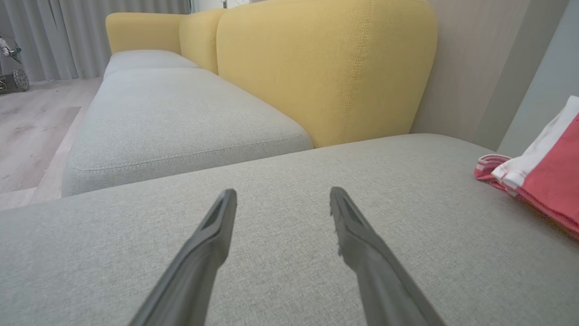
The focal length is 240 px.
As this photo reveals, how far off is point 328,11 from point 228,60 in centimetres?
76.2

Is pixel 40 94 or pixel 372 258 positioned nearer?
pixel 372 258

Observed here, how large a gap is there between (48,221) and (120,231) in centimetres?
9.4

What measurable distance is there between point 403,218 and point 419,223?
0.017 meters

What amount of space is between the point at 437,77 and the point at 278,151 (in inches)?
19.70

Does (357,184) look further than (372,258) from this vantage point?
Yes

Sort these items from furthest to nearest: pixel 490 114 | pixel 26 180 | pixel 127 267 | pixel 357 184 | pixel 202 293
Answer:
pixel 26 180 → pixel 490 114 → pixel 357 184 → pixel 127 267 → pixel 202 293

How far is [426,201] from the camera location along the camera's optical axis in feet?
0.979

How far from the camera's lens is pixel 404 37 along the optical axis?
558mm

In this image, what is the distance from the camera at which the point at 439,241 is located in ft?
0.779

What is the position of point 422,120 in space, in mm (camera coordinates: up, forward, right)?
(130, 736, 404)

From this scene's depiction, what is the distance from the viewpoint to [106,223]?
233 mm

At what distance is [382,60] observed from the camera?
554mm

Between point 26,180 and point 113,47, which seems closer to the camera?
point 26,180

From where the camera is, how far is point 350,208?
0.293ft

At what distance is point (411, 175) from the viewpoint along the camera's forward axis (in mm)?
359

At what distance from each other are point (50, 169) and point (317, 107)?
1.175 meters

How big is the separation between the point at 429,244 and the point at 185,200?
0.881ft

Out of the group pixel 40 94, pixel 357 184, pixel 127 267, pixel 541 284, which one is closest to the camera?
pixel 127 267

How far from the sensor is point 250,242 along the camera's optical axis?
0.717 feet

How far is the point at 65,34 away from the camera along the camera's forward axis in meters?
2.478

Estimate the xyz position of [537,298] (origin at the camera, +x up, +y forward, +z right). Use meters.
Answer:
(-0.117, 0.193, 0.215)

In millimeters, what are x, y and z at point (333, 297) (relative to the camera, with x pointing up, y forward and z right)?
(-103, 177, 34)
